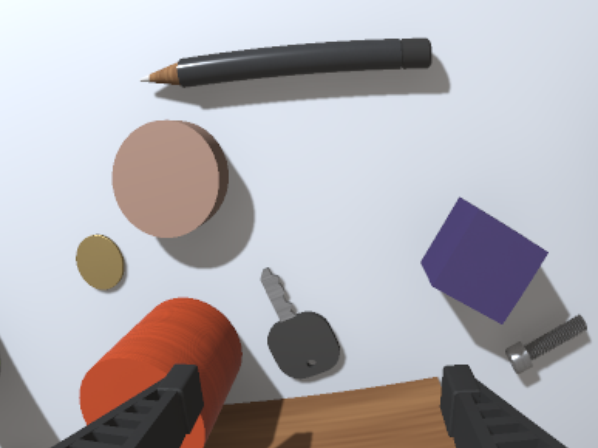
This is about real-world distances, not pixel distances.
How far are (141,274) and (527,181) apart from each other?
0.531 feet

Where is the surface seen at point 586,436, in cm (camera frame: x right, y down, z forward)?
(14.0, 10.5, 18.4)

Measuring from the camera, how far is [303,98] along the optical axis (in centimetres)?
17.1

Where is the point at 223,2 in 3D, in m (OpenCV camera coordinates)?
(-0.031, -0.085, 0.167)

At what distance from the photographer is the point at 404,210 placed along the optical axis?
0.573ft

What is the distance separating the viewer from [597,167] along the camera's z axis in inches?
6.35

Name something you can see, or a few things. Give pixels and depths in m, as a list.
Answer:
- key (299, 336): 0.186 m
- bolt (543, 343): 0.169 m
- block (481, 261): 0.145 m
- coin (99, 261): 0.192 m
- cap (169, 178): 0.169 m
- marker (297, 61): 0.158 m

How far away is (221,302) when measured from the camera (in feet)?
0.625

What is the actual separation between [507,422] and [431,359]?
98 mm

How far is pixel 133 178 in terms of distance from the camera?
17.0cm

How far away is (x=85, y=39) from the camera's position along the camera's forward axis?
0.578 ft

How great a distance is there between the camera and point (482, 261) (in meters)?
0.145

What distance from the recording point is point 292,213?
0.590 ft
